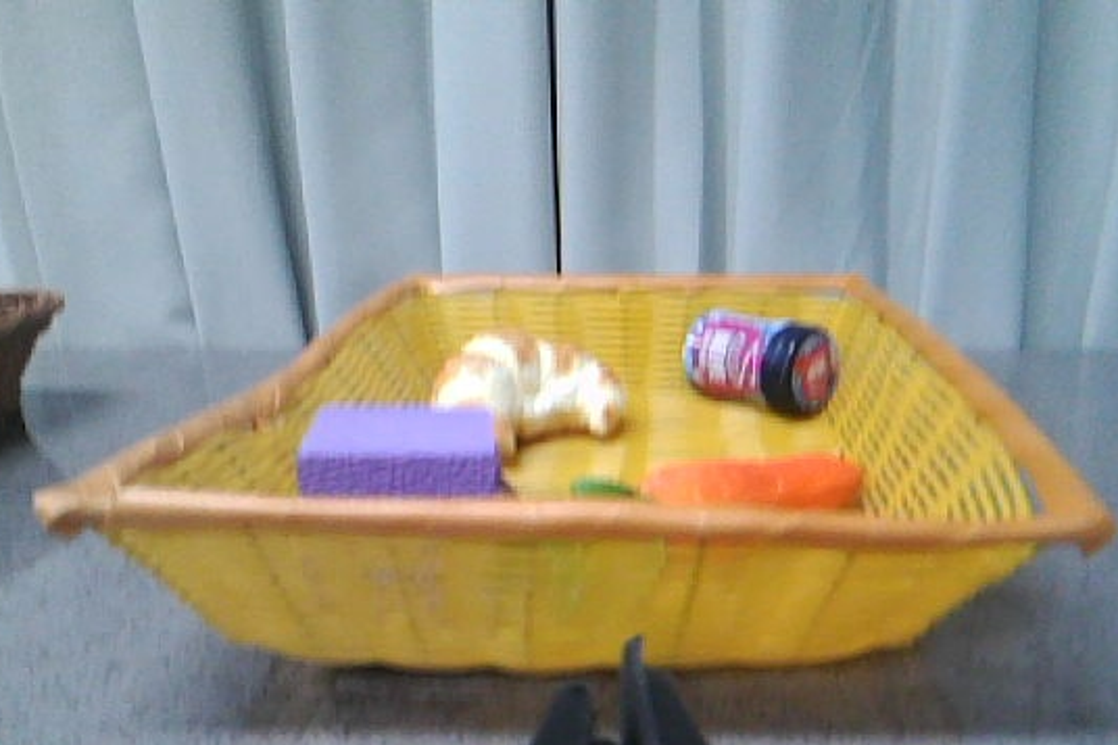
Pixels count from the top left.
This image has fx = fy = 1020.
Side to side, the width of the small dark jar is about 0.045 m.
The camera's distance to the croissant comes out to 0.526 m.
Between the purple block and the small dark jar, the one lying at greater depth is the small dark jar.
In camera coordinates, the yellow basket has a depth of 0.281 m.
